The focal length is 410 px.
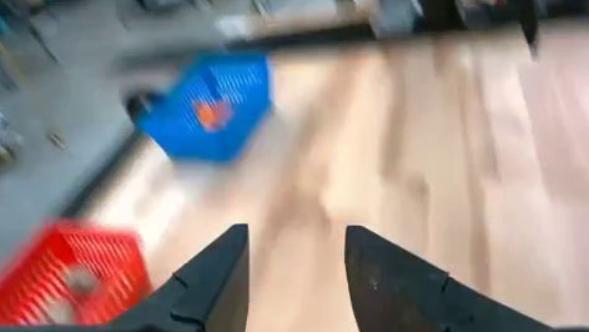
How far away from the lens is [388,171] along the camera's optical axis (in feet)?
1.268

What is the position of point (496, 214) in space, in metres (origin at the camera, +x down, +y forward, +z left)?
(0.037, 0.324, -0.155)

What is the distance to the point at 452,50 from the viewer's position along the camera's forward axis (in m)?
0.533

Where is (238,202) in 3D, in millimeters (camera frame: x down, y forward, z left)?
(37, 400, 56)

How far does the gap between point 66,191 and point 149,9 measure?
2.811 meters

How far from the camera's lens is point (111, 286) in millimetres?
280

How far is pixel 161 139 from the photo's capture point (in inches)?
17.70

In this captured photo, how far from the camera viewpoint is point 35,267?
329 millimetres

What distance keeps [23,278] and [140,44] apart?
12.062 ft

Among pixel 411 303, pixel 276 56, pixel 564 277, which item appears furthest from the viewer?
pixel 276 56

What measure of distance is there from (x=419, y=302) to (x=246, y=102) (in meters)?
0.411

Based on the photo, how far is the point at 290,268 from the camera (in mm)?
324

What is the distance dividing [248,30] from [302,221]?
475 millimetres

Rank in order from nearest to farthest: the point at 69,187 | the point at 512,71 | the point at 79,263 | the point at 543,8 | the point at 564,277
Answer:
1. the point at 564,277
2. the point at 79,263
3. the point at 512,71
4. the point at 543,8
5. the point at 69,187

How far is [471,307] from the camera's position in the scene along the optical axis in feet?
0.216

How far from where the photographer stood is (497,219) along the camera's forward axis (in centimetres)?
31.9

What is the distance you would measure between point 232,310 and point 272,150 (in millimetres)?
386

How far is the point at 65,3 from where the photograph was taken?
4.981 metres

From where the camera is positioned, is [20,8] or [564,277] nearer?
[564,277]

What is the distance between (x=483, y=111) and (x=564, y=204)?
135 millimetres

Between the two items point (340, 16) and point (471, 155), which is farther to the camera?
point (340, 16)

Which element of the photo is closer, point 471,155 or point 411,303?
point 411,303

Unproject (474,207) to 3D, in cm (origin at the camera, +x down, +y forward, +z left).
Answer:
(3.3, 33.2, -14.2)
